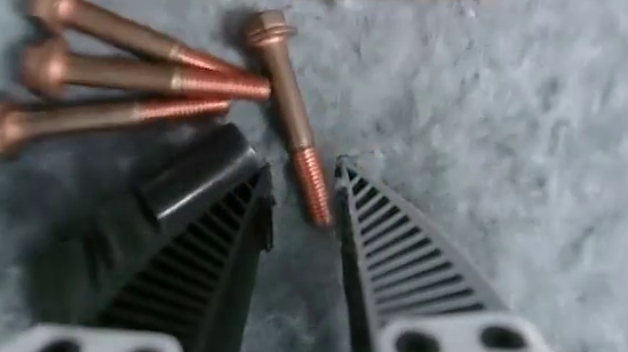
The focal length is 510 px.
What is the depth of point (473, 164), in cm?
19.0
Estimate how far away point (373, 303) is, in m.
0.084
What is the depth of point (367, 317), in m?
0.082
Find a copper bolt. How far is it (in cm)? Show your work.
Pixel: (269, 30)
Endpoints: (263, 13), (329, 196)
Apparent span = √((329 - 263)² + (196 - 13)²) = 195 px
Physical span ≈ 6.5 cm
Depth = focal length × physical span / apparent span = 510 × 6.5 / 195 = 17.0 cm
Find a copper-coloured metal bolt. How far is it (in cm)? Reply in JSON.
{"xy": [56, 4], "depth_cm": 15.9}
